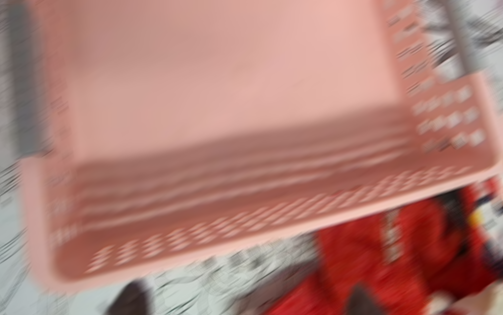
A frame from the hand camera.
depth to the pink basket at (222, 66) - 0.312 meters
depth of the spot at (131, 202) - 0.292 meters
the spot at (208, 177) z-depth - 0.305 meters
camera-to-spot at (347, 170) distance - 0.329 meters
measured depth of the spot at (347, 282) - 0.282 meters
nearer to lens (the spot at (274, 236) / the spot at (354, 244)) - The spot at (274, 236)
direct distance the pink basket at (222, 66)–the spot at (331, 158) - 0.110 meters
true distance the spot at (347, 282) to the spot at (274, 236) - 0.080 meters
